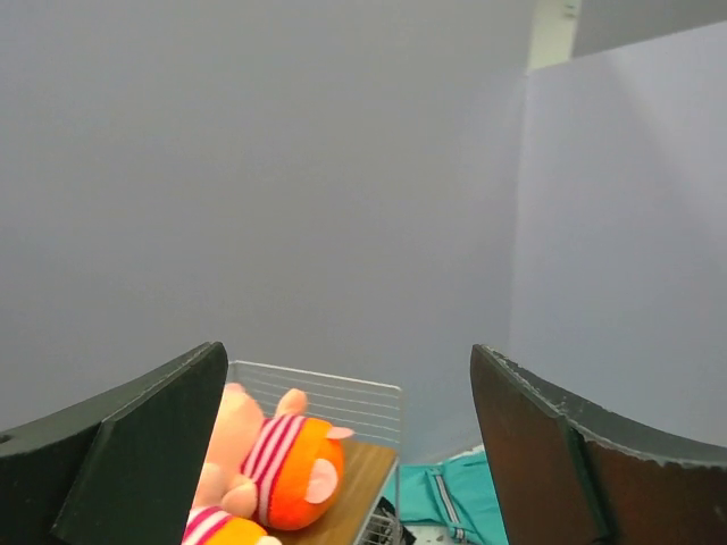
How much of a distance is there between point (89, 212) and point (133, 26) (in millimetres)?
257

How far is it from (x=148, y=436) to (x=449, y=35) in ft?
3.09

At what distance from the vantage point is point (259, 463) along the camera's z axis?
335 mm

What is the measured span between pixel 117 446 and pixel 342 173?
751mm

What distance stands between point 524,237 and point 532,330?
0.23 meters

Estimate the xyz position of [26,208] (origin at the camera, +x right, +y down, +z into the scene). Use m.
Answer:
(-0.448, -0.088, 0.569)

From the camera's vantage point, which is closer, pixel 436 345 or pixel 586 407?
pixel 586 407

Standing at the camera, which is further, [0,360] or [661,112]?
[661,112]

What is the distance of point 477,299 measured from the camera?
3.505ft

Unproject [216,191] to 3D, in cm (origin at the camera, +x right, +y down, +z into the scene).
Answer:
(-24.1, -13.3, 69.0)

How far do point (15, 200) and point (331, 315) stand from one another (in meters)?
0.51

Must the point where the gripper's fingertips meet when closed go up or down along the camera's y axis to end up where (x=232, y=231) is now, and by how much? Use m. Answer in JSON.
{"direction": "up", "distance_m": 0.097}

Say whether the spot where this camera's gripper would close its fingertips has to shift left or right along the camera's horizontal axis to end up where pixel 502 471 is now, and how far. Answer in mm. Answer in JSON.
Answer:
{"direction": "right", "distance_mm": 41}

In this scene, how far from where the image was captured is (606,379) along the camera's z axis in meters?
0.94

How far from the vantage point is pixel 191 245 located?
68.8 cm

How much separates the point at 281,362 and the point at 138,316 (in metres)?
0.26

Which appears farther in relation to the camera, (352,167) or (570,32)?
(570,32)

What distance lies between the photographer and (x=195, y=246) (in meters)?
0.69

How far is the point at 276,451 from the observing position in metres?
0.34

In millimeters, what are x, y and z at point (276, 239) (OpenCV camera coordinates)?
(-162, -64, 761)

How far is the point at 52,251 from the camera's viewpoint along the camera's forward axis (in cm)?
59.5

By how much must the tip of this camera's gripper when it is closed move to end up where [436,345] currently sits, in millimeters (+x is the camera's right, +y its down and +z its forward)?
(161, 137, 880)

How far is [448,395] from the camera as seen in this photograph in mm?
1087

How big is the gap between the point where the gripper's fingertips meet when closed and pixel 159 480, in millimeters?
67

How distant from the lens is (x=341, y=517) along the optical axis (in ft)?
1.17

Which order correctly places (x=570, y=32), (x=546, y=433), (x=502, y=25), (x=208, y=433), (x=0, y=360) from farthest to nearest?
(x=570, y=32)
(x=502, y=25)
(x=0, y=360)
(x=208, y=433)
(x=546, y=433)

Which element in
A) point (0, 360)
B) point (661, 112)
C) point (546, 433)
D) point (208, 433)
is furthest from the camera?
point (661, 112)
